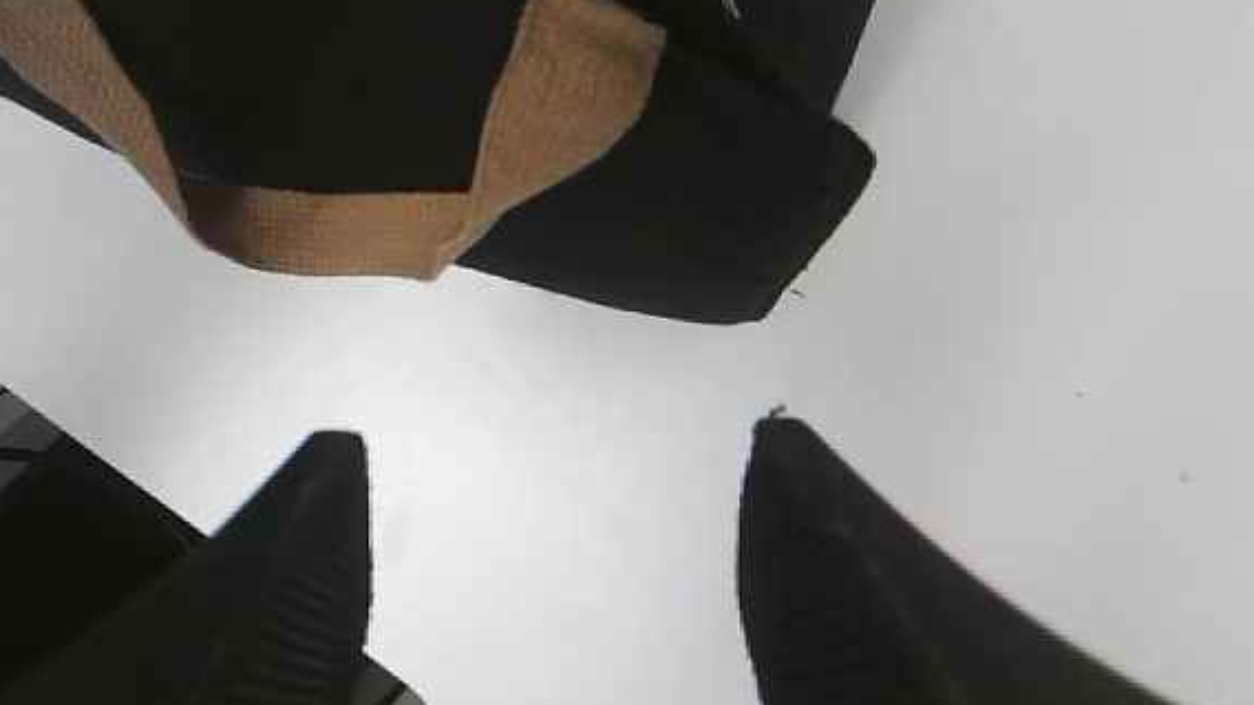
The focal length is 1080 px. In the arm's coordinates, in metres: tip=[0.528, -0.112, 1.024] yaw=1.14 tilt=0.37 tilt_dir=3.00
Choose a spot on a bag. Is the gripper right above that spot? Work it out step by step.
Bag: at (400, 34)
Where the gripper would land: (621, 303)
Offset right in the picture ≈ -0.031 m
Offset up in the picture ≈ 0.063 m
Picture right, in the arm's axes = (cos(yaw), sin(yaw)) = (cos(1.14), sin(1.14)) = (0.418, 0.909)
Picture up, in the arm's axes = (-sin(yaw), cos(yaw)) = (-0.909, 0.418)
Move = offset right · picture right + offset up · picture up = -0.031 · (0.418, 0.909) + 0.063 · (-0.909, 0.418) = (-0.070, -0.002) m
New position = tip + move = (0.528, -0.112) + (-0.070, -0.002) = (0.458, -0.114) m
Distance to move = √((-0.070)² + (-0.002)²) = 0.070 m
Lined up (within 0.02 m)? 0.070 ≥ 0.02, so no
